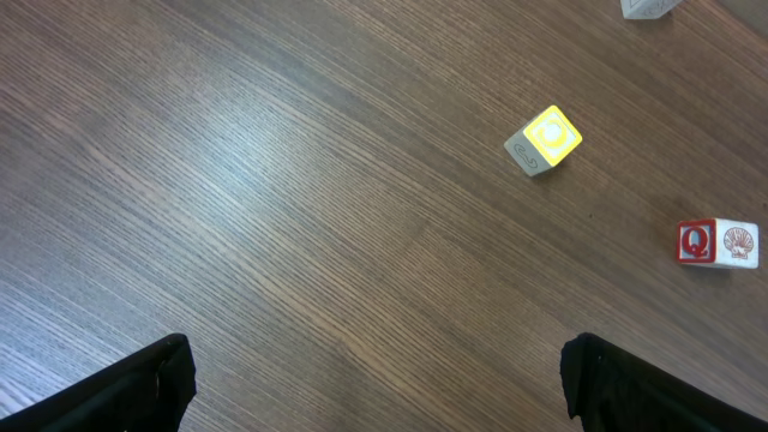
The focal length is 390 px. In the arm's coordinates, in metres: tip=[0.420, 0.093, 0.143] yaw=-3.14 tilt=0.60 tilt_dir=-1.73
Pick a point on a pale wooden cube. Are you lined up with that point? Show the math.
Pale wooden cube: at (718, 241)
Going straight down, the gripper lands at: (356, 303)
Offset right in the picture ≈ 0.230 m
Offset up in the picture ≈ 0.043 m
Picture right, in the arm's axes = (cos(yaw), sin(yaw)) = (cos(-3.14), sin(-3.14)) = (-1.000, -0.002)
Picture up, in the arm's axes = (-sin(yaw), cos(yaw)) = (0.002, -1.000)
Move = offset right × picture right + offset up × picture up = 0.230 × (-1.000, -0.002) + 0.043 × (0.002, -1.000) = (-0.230, -0.043) m
New position = tip + move = (0.420, 0.093) + (-0.230, -0.043) = (0.190, 0.050) m
Distance to move = √((-0.230)² + (-0.043)²) = 0.234 m
Lined up (within 0.02 m)? 0.234 ≥ 0.02, so no
